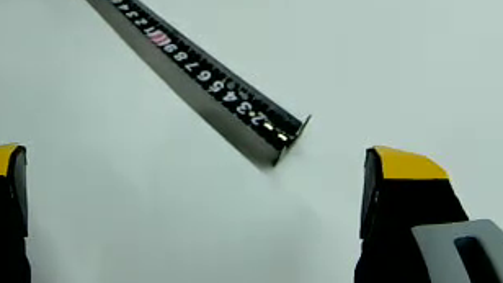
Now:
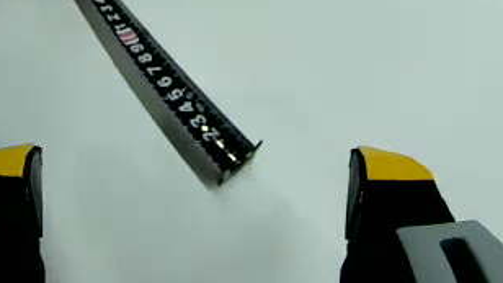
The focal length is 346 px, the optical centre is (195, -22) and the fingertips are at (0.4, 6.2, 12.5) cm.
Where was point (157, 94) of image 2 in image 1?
[200, 87]
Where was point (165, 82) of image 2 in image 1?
[205, 76]
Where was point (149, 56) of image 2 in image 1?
[184, 54]
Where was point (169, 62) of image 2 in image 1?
[205, 57]
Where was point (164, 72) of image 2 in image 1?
[202, 67]
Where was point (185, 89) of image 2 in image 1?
[225, 79]
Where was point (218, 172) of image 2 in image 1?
[271, 153]
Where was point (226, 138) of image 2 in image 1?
[273, 119]
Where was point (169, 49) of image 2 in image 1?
[201, 46]
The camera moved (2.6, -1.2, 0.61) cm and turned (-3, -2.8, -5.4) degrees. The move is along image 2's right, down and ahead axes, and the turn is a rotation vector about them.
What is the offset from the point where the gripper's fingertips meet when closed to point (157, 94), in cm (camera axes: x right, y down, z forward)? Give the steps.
Same point in image 1: (200, 87)
Lens distortion: small
Without the rotation = (200, 87) rotated by (3, 2.8, 5.4) degrees = (207, 68)
Disparity in x = 207 - 157 = 50 px
Pixels from centre = 207 - 195 = 12 px
Depth = (focal length × move right - pixels from centre × move ahead) / disparity = (346 × 2.6 - 12 × 0.61) / 50 = (899.6 - 7.32) / 50 = 892.28 / 50 = 17.8 cm
Right of the camera ≈ -2.0 cm
Down from the camera ≈ 6.2 cm
From the fingertips = (right, down, depth) - fingertips = (-2.0, 6.2, 17.8) - (0.4, 6.2, 12.5) = (-2.4, 0.0, 5.3) cm
Between the fingers? no
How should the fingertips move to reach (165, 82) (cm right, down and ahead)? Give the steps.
Same point in image 1: (205, 76)
Lens distortion: small
Without the rotation = (205, 76) rotated by (3, 2.8, 5.4) degrees = (213, 58)
Disparity in x = 213 - 165 = 48 px
Pixels from centre = 213 - 195 = 18 px
Depth = (focal length × move right - pixels from centre × move ahead) / disparity = (346 × 2.6 - 18 × 0.61) / 48 = (899.6 - 10.98) / 48 = 888.62 / 48 = 18.5 cm
Right of the camera = (x - centre x) × depth / focal length = (165 - 195) × 18.5 / 346 = -1.6 cm
Down from the camera = (y - centre y) × depth / focal length = (82 - (-22)) × 18.5 / 346 = 5.6 cm
From the fingertips = (right, down, depth) - fingertips = (-1.6, 5.6, 18.5) - (0.4, 6.2, 12.5) = (-2.0, -0.6, 6.0) cm
Between the fingers? no
